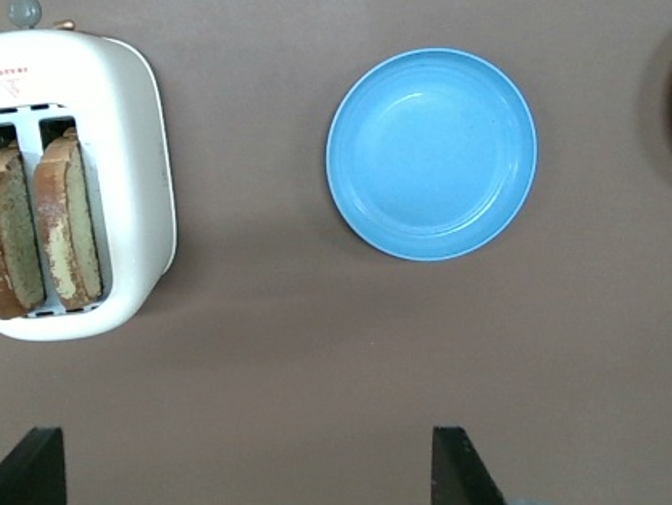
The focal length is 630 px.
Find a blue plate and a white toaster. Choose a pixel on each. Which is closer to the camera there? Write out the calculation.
Blue plate: at (431, 153), depth ~ 59.7 cm
White toaster: at (132, 134), depth ~ 45.2 cm
Compare the depths: 45.2 < 59.7
Closer: white toaster
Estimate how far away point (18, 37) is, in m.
0.418
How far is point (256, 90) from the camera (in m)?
0.585
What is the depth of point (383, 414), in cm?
64.9
